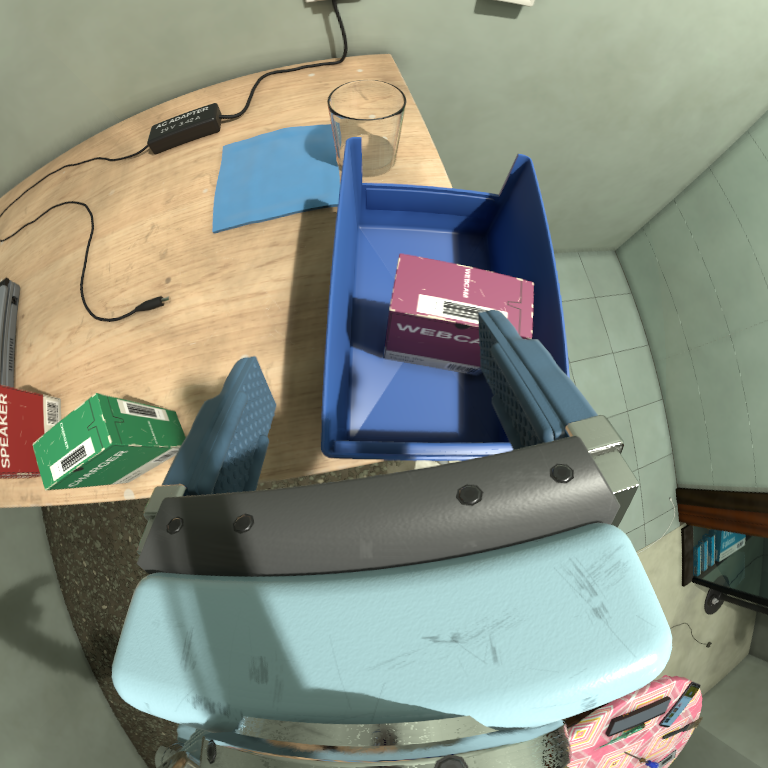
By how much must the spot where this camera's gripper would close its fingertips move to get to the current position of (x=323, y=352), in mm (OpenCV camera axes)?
(-50, -19, 176)

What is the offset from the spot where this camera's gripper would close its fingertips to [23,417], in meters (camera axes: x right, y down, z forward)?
(-0.374, 0.045, 0.088)

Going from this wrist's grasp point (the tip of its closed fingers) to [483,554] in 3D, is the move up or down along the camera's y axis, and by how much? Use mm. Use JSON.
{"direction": "down", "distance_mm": 37}

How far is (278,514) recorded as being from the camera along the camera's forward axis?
64 millimetres

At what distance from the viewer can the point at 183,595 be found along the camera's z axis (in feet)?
0.161

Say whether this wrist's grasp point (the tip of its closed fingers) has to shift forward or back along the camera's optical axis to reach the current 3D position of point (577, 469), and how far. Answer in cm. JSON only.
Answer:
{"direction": "back", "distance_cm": 9.5}

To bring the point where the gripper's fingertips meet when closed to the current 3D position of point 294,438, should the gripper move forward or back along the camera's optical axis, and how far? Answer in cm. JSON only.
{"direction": "forward", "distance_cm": 16.1}

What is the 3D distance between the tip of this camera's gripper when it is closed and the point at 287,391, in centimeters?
18.8

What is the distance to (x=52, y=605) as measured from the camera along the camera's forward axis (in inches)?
35.39

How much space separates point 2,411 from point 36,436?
0.055 m

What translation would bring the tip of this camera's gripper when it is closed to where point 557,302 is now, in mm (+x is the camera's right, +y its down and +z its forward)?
(120, -44, 61)

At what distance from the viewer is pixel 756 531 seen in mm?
712

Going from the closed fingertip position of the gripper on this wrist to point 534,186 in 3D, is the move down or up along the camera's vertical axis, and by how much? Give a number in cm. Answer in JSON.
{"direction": "up", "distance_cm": 14.3}

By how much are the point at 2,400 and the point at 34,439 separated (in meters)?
0.059

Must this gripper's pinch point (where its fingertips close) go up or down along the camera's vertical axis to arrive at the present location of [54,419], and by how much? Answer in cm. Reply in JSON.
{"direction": "down", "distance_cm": 5.1}

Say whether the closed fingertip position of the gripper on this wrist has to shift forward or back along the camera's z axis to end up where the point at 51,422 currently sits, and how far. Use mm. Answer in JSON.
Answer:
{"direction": "forward", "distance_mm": 132}

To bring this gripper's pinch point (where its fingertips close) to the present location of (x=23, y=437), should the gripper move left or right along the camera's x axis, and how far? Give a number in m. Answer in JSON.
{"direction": "left", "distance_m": 0.369}

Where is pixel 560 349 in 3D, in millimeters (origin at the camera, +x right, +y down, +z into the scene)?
(113, -22, 211)

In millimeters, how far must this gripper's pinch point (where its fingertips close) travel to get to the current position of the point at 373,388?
168

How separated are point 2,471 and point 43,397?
4.25 inches
